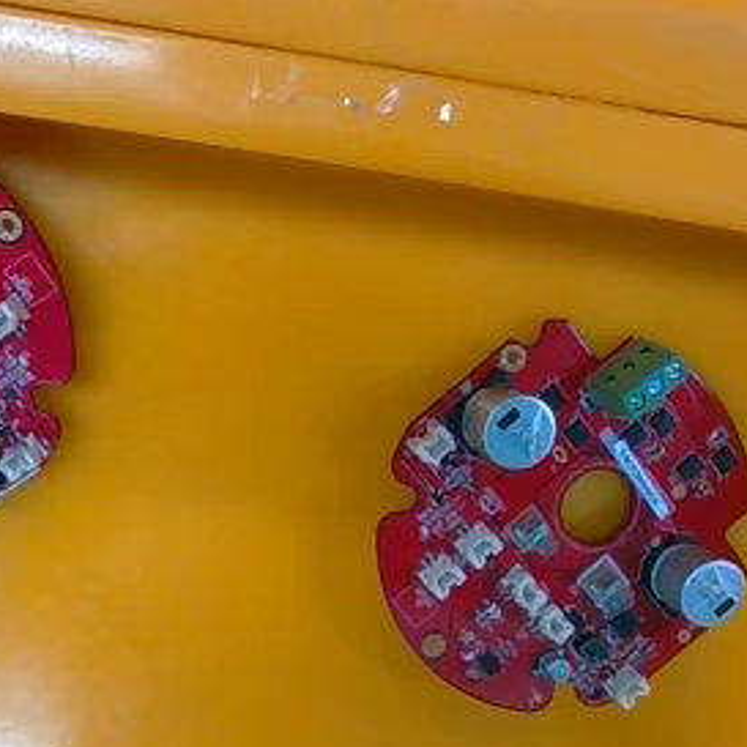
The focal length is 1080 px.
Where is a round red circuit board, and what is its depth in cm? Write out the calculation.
Pixel: (485, 578)
Endpoints: (426, 661), (702, 384)
Span in the image = sqrt((702 - 426)**2 + (661 - 384)**2) = 391 px
Physical span ~ 9.0 cm
Distance = focal length * physical span / span in the image = 1080 * 9.0 / 391 = 24.9 cm
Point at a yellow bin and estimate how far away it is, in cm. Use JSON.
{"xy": [294, 67], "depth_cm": 16.4}
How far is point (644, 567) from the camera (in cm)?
25.6
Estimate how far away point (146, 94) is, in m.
0.165
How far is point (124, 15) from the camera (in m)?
0.161
